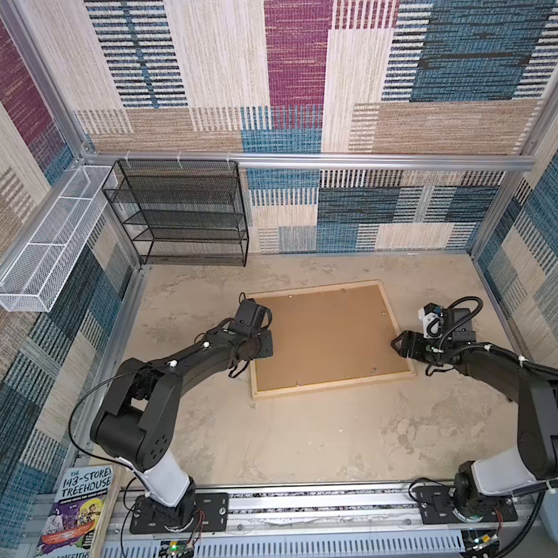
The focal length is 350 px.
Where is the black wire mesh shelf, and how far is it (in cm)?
(173, 212), 112.4 cm
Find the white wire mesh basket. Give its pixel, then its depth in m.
(76, 210), 0.873 m
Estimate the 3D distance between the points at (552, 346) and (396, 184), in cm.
61.1
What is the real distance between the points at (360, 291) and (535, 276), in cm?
48.3
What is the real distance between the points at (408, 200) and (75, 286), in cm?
100.0
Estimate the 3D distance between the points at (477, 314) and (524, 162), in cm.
51.3
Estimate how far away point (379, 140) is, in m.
0.959
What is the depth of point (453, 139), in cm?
96.2
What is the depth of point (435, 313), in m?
0.869
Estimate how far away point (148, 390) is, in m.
0.515
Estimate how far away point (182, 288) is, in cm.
115.6
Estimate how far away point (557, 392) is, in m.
0.501
